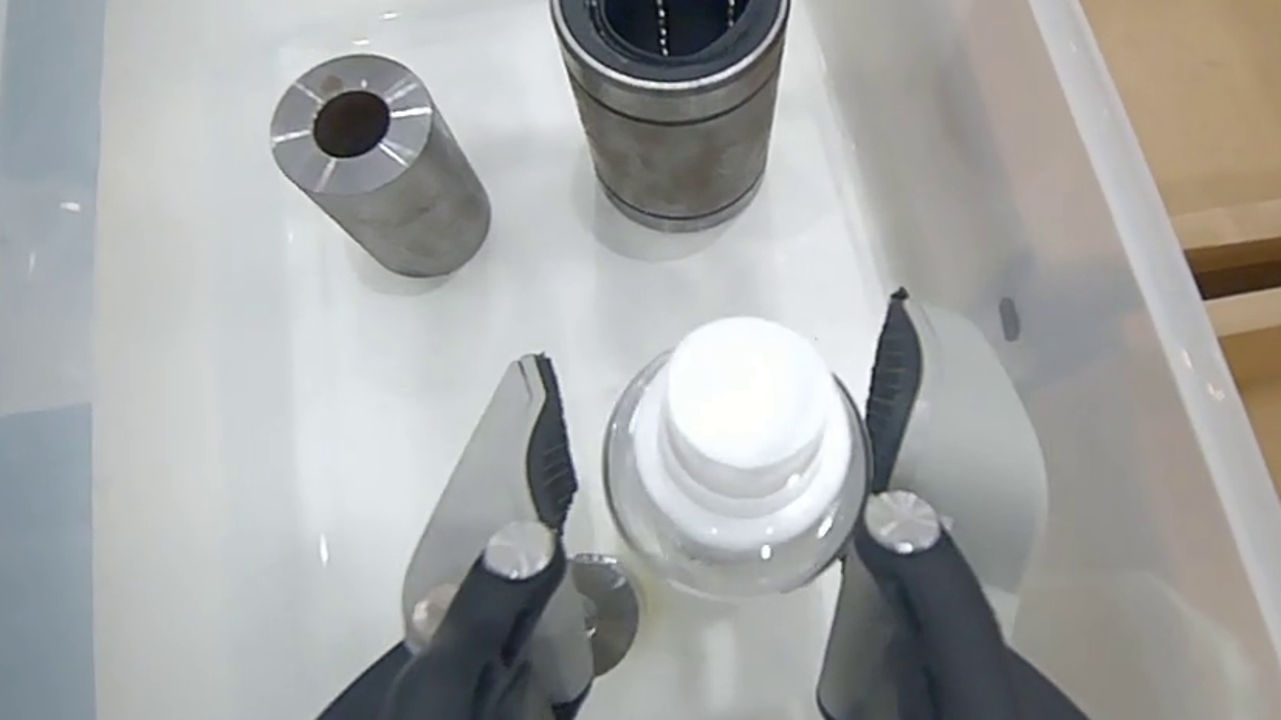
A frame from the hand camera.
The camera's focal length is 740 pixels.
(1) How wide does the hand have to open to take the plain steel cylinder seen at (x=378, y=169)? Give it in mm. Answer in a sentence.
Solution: The width of the plain steel cylinder seen at (x=378, y=169) is 36 millimetres.
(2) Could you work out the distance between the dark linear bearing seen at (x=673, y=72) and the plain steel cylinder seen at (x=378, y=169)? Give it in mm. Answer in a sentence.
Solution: The real-world distance between the dark linear bearing seen at (x=673, y=72) and the plain steel cylinder seen at (x=378, y=169) is approximately 72 millimetres.
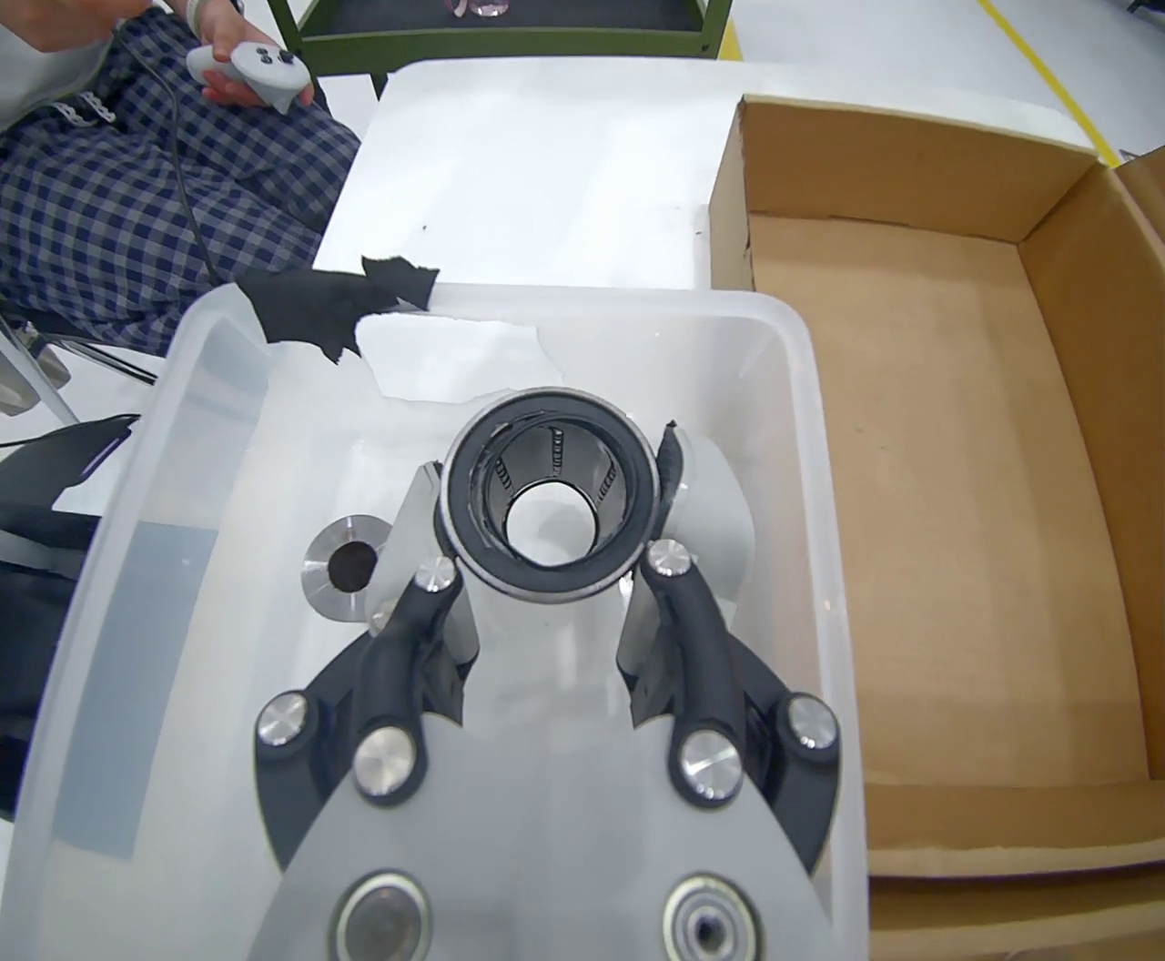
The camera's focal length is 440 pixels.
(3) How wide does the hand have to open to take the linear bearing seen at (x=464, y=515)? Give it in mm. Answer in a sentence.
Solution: The width of the linear bearing seen at (x=464, y=515) is 51 millimetres.
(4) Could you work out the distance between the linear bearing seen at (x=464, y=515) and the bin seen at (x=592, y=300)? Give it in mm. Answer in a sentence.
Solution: The real-world distance between the linear bearing seen at (x=464, y=515) and the bin seen at (x=592, y=300) is approximately 77 millimetres.
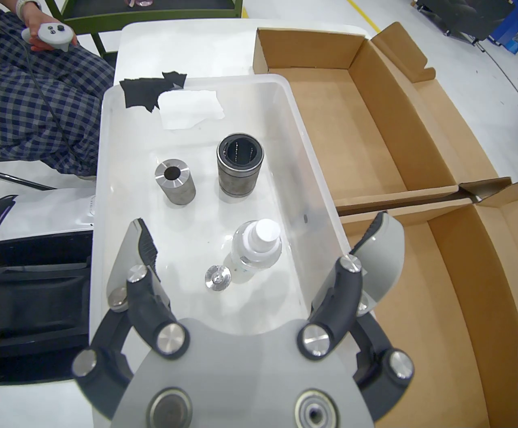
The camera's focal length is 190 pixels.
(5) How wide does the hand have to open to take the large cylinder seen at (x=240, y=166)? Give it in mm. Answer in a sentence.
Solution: The width of the large cylinder seen at (x=240, y=166) is 47 millimetres.
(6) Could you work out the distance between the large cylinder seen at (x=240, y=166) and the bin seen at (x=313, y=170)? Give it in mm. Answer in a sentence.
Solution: The real-world distance between the large cylinder seen at (x=240, y=166) and the bin seen at (x=313, y=170) is approximately 75 millimetres.
